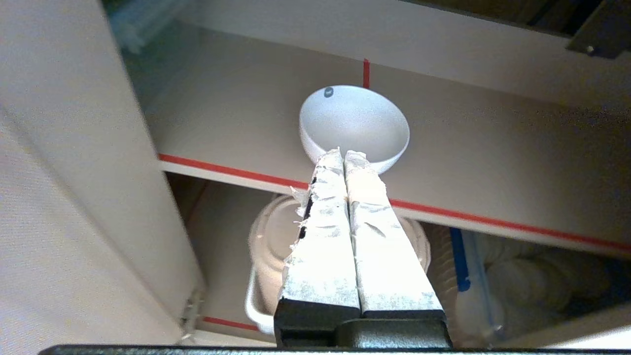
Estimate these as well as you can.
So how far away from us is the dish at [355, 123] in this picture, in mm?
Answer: 381 millimeters.
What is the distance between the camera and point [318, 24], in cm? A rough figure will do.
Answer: 49 centimeters.
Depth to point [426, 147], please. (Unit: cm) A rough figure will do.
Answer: 42 centimeters.
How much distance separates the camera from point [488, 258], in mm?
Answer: 568 millimeters.
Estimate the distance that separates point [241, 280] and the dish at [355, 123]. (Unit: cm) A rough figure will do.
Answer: 45 centimeters.
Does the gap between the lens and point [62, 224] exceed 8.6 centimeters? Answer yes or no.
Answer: Yes.
